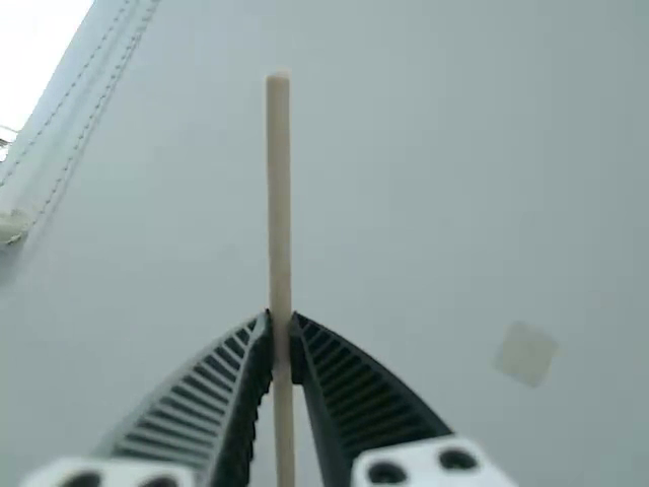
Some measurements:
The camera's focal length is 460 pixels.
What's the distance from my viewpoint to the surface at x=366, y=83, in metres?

0.473 m

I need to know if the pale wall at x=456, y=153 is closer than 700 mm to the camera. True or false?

true

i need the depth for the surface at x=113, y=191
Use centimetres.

43.8 cm

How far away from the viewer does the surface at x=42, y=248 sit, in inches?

17.1 in

